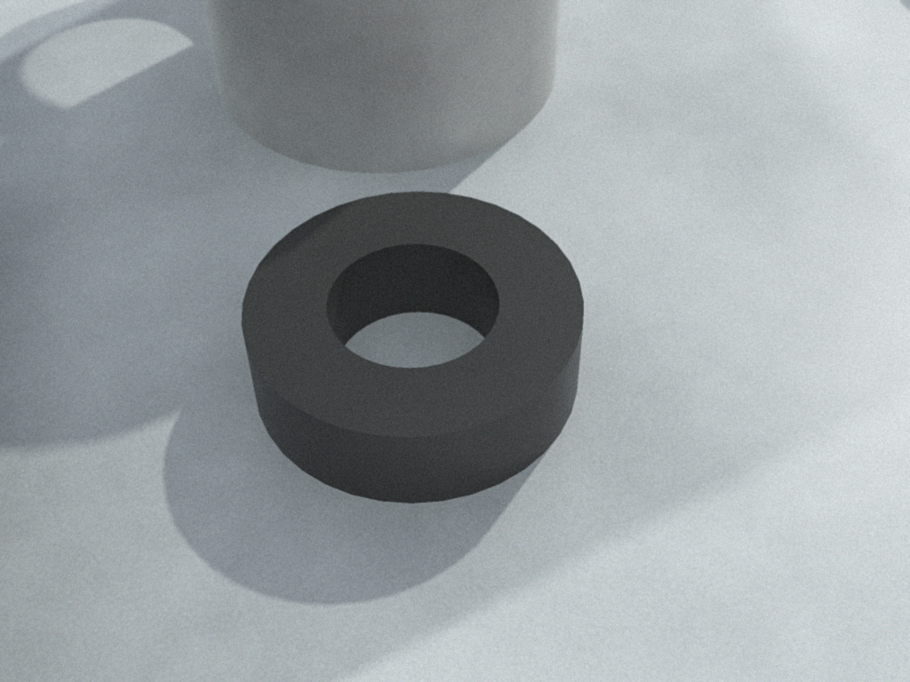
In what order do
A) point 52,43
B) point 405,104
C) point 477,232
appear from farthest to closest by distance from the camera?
1. point 52,43
2. point 405,104
3. point 477,232

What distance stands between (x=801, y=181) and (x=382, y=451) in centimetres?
12.6

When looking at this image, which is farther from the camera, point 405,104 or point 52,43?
point 52,43

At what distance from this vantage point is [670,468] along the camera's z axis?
0.756 feet

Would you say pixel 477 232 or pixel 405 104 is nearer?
pixel 477 232

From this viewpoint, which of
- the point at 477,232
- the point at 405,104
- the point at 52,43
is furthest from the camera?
the point at 52,43

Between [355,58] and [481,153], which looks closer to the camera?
[355,58]

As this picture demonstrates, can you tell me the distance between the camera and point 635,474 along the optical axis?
22.9 cm

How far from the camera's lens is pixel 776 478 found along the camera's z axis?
229 millimetres

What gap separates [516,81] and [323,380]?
0.328 feet

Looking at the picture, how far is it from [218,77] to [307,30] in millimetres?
47

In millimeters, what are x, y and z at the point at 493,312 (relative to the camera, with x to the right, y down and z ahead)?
(7, -6, 242)

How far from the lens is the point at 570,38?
0.323m

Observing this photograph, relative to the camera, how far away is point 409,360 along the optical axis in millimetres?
249

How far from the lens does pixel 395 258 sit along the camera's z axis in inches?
9.69

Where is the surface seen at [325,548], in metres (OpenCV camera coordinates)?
(-0.022, 0.036, 0.220)

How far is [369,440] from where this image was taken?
214mm

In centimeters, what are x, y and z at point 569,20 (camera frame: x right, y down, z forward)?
(3.0, -8.3, 32.9)

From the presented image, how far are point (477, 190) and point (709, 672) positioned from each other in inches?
4.89

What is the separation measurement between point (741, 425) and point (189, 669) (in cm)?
10.9

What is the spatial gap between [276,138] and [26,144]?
6.0cm

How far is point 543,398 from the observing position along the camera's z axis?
0.722ft

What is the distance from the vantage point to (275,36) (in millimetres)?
268
